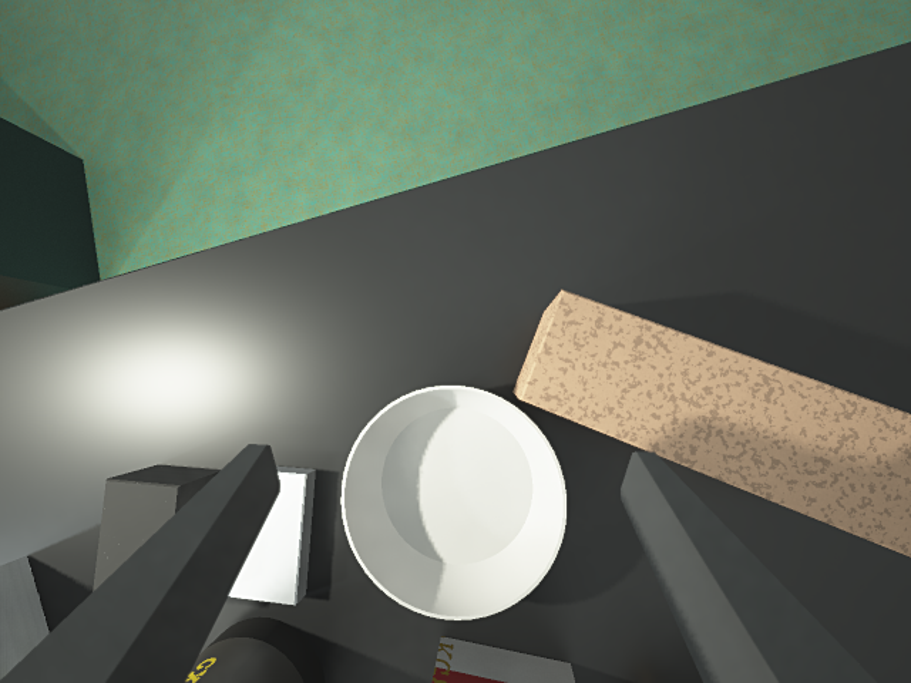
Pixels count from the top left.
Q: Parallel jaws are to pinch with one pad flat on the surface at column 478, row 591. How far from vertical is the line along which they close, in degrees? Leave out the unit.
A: 64
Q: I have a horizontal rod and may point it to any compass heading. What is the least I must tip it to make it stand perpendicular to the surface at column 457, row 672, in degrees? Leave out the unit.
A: 0
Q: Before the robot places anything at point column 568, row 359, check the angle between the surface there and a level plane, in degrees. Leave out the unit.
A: 0
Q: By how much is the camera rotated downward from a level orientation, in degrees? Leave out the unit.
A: 82
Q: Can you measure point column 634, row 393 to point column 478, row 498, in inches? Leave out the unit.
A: 3.6
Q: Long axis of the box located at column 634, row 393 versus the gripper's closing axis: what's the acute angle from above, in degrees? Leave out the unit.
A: 21
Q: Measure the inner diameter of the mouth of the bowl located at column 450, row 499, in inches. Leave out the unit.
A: 3.8
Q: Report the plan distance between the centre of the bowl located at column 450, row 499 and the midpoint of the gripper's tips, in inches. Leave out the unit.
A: 1.4
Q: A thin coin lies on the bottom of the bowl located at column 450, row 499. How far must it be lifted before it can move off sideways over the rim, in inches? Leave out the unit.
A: 0.9
